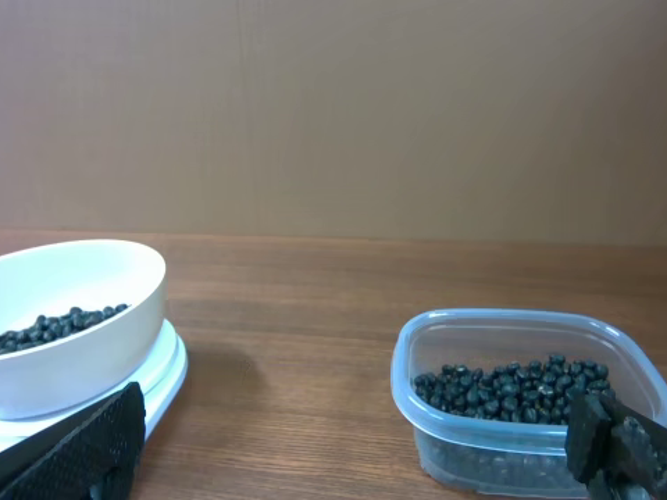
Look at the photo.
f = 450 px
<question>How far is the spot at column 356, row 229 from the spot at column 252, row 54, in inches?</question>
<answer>About 10.2 in</answer>
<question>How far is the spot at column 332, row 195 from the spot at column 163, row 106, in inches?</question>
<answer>About 9.8 in</answer>
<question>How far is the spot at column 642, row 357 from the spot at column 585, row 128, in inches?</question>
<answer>About 13.7 in</answer>
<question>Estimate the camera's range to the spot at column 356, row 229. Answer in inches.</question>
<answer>About 24.9 in</answer>
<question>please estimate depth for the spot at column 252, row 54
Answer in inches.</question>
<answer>About 21.9 in</answer>
